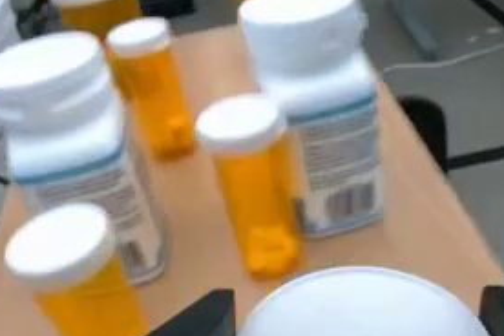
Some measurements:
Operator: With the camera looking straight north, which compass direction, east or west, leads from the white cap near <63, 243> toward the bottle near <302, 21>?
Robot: east
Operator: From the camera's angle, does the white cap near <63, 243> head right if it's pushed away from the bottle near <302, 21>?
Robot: no
